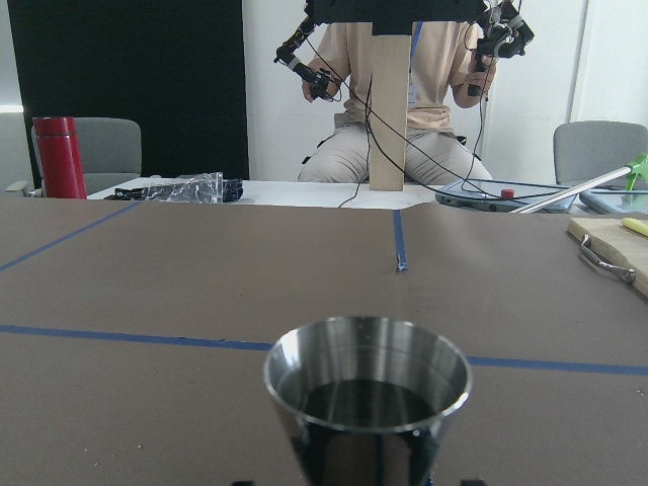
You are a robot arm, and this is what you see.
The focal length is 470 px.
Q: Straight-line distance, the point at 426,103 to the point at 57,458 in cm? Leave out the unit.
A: 162.5
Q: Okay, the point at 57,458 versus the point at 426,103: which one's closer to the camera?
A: point at 57,458
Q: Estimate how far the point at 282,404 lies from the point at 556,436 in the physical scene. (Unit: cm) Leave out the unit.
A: 20.6
